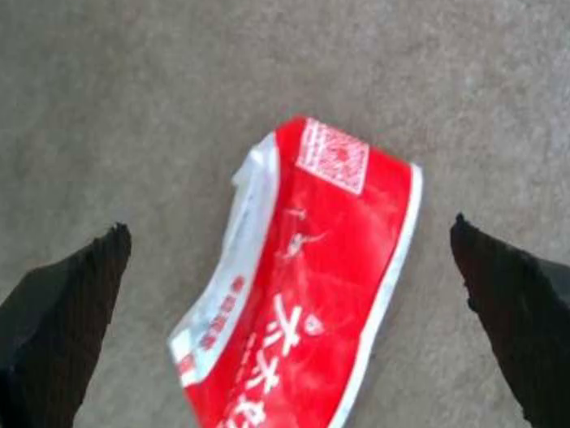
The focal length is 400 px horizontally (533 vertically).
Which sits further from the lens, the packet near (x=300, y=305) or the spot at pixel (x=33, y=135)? spot at pixel (x=33, y=135)
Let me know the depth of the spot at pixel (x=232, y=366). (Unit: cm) 20.1
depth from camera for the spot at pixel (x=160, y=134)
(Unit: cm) 26.1
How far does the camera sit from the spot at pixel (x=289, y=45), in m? 0.258
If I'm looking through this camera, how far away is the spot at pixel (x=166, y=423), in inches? 9.5
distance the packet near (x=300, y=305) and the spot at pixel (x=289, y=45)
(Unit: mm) 126
